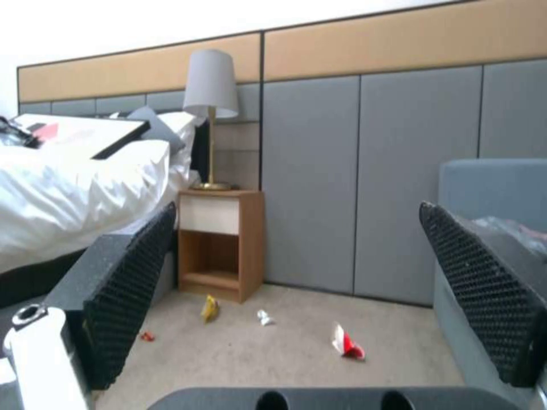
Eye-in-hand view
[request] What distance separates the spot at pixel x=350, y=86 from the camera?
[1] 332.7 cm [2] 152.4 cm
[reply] 2
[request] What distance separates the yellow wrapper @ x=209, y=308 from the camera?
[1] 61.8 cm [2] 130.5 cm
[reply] 2
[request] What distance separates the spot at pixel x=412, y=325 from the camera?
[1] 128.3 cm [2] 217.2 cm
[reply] 1
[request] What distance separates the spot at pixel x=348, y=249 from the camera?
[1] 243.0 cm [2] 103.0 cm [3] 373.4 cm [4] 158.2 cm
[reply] 4
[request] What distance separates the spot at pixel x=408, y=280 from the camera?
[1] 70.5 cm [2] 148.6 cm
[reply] 2
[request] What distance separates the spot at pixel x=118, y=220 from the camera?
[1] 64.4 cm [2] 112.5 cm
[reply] 2
